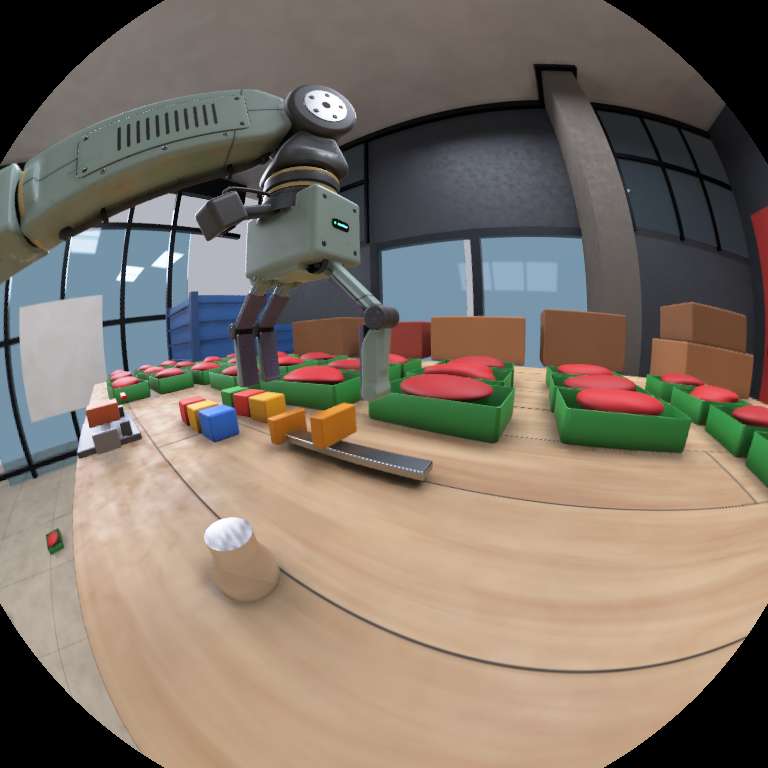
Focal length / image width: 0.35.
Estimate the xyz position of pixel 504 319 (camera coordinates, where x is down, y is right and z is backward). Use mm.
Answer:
(-264, 494, -995)

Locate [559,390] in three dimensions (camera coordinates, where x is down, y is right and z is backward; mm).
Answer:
(11, 298, -385)

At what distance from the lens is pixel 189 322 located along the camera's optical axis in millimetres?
1317

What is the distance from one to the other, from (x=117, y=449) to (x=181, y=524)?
0.270 m

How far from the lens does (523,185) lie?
1563mm

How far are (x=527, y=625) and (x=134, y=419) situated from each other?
2.290ft

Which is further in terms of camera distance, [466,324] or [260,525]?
[466,324]

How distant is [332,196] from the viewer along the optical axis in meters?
0.149

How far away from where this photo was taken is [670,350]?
538 mm

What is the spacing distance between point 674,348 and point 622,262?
2.960ft

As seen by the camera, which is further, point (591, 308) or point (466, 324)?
point (591, 308)

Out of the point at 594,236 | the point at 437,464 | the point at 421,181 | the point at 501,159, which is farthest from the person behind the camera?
the point at 421,181

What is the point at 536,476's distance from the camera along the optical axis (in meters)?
0.229

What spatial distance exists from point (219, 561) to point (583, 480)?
1.013ft

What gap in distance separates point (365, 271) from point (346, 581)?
2651 mm

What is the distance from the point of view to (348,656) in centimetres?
7.8

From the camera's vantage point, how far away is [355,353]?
5.036ft

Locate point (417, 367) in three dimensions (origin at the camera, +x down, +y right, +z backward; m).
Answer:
(-0.049, 0.100, -0.794)

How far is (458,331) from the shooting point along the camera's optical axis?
3.626 feet

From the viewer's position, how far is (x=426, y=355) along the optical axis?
1.283 metres

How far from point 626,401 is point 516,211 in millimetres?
2147

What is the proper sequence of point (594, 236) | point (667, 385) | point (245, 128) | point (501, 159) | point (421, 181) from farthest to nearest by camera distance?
point (421, 181)
point (501, 159)
point (594, 236)
point (667, 385)
point (245, 128)

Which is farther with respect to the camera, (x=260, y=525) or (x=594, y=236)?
(x=594, y=236)
